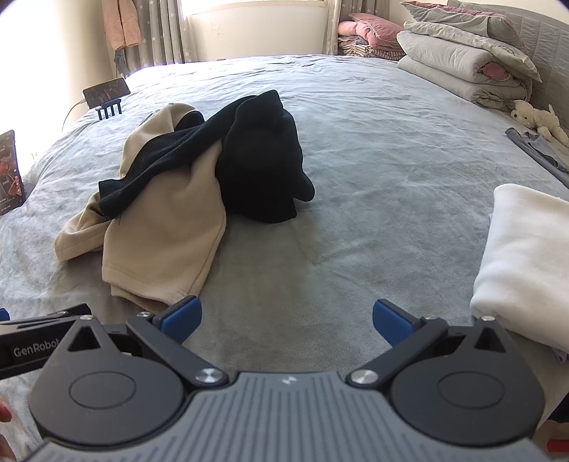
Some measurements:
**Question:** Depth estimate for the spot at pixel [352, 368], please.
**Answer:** 6.3 in

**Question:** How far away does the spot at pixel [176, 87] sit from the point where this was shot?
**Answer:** 30.6 in

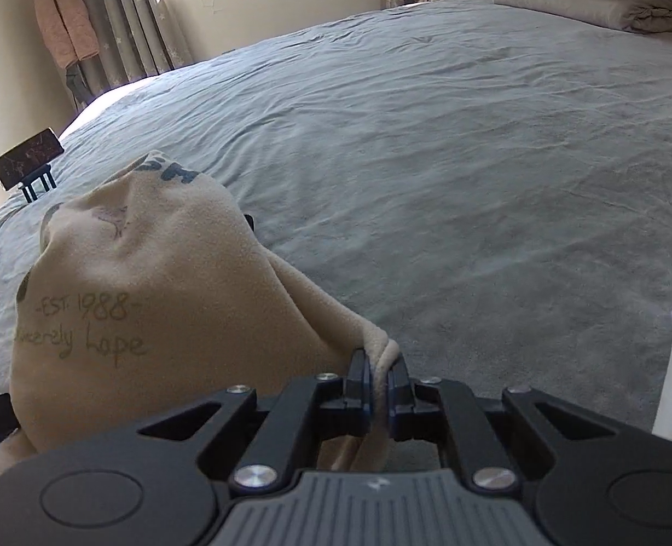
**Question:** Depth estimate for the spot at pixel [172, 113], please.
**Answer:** 30.1 in

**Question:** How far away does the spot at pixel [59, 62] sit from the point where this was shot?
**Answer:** 62.4 in

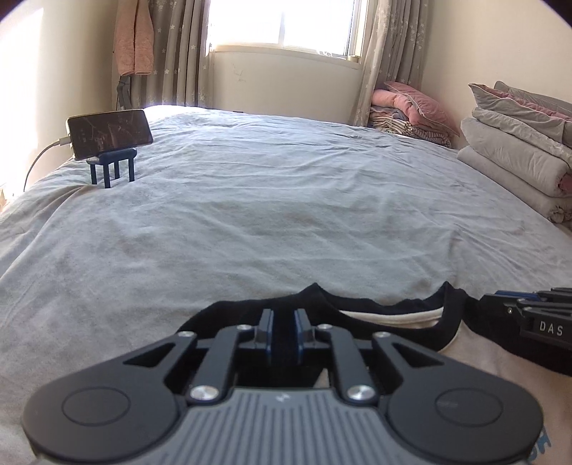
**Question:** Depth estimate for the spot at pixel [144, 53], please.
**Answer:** 49.6 in

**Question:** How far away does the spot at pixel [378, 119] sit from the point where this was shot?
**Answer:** 74.3 in

